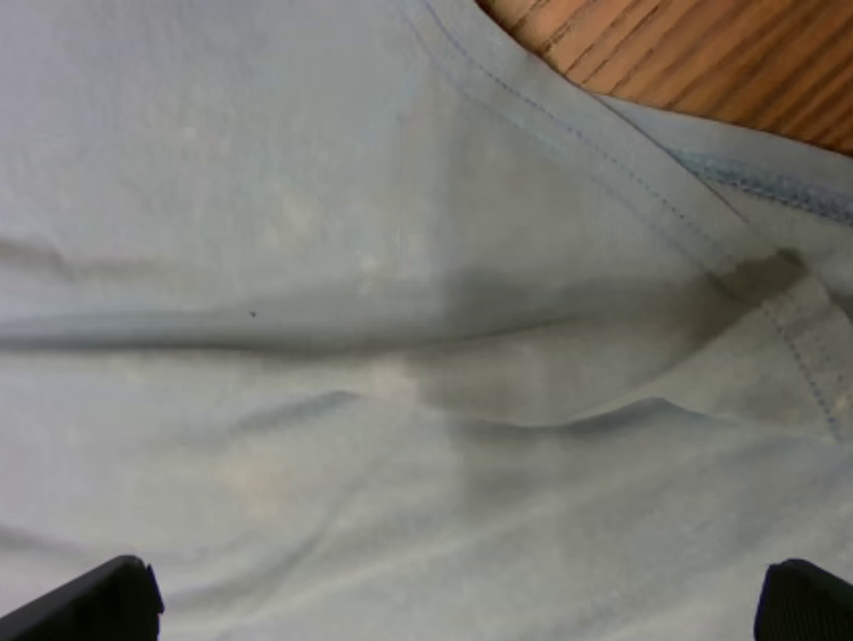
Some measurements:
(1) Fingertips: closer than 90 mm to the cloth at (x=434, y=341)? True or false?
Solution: False
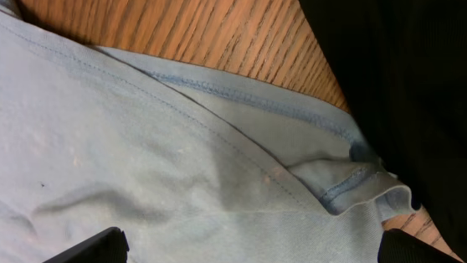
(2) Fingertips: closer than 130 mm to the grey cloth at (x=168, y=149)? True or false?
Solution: True
